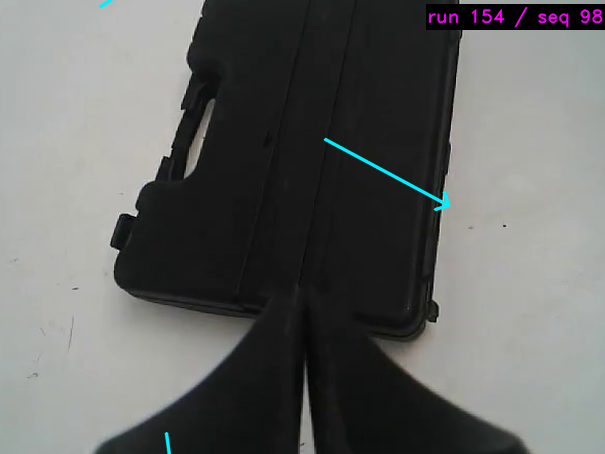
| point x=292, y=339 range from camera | 9.0 cm. |
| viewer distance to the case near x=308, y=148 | 35.2 cm. |
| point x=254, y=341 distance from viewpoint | 8.9 cm. |
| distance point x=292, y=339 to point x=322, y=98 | 29.9 cm. |
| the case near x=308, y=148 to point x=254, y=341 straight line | 27.4 cm. |
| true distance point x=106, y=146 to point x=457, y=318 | 34.8 cm. |
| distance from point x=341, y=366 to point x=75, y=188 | 45.0 cm. |
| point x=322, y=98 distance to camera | 36.6 cm. |
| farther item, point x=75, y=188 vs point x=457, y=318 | Point x=75, y=188. |
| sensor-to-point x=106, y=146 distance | 47.8 cm. |
